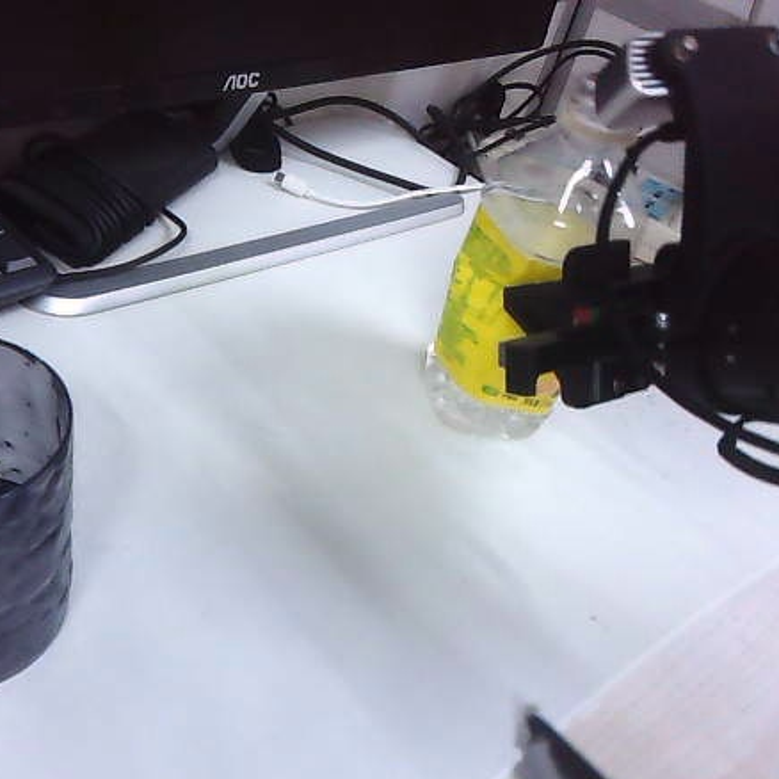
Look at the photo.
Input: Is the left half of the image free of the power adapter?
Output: no
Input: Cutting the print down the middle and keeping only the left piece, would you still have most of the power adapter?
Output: yes
